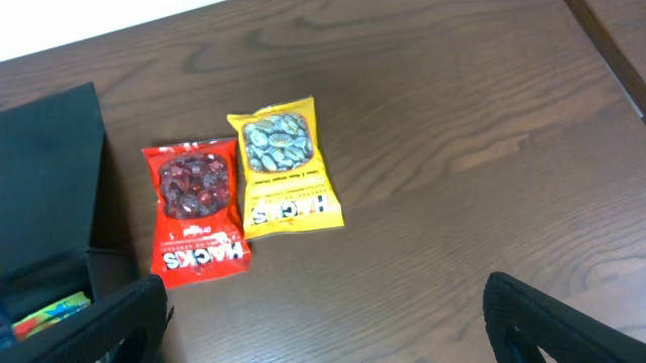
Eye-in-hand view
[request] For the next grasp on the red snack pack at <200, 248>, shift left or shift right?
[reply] left
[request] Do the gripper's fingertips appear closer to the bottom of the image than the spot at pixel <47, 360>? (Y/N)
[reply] N
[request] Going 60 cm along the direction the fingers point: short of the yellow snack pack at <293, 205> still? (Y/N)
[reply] N
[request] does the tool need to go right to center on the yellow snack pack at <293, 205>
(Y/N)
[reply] N
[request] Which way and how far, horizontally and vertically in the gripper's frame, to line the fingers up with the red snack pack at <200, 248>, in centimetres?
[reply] left: 13.5 cm, then down: 15.0 cm
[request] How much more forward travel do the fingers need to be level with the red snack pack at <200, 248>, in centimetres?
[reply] 22.7 cm
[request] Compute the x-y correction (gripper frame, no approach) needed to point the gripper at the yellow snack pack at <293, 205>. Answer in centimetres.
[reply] left: 3.3 cm, then down: 11.2 cm
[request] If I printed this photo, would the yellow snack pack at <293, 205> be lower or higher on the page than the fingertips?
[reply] higher
